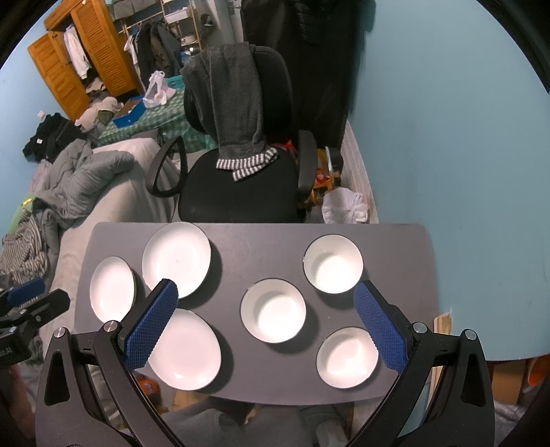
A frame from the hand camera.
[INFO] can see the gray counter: YES
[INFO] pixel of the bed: <113, 192>
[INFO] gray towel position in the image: <233, 103>
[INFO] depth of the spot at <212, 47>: 529 mm
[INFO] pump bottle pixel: Not in frame
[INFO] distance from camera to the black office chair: 745 mm
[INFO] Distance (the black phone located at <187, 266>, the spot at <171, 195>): Black phone not visible
